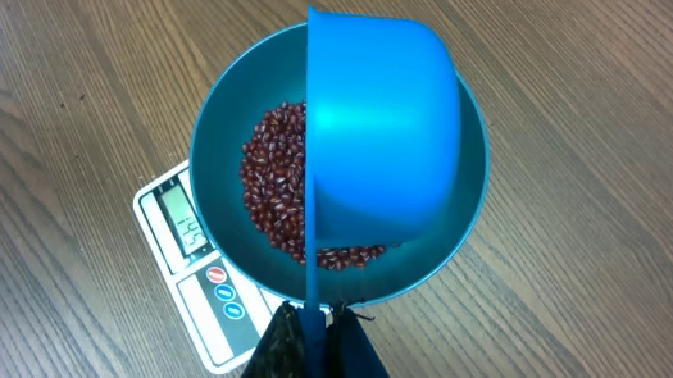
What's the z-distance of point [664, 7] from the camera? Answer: about 0.354m
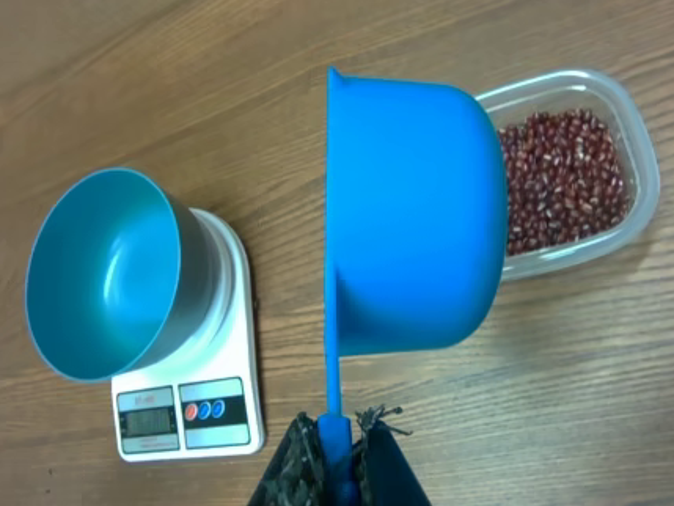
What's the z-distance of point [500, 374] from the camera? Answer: about 0.353m
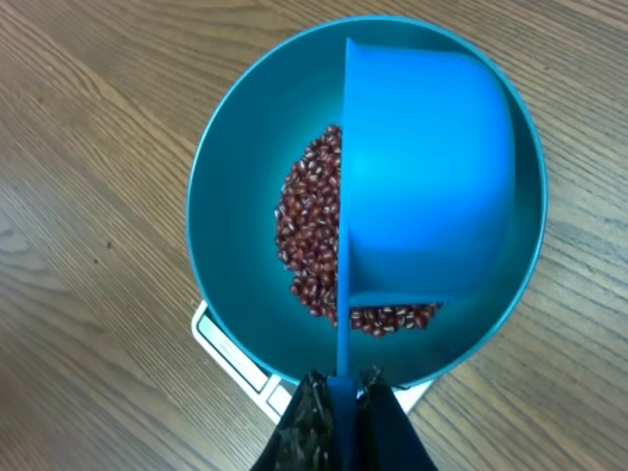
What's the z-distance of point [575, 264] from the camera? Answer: about 0.248m
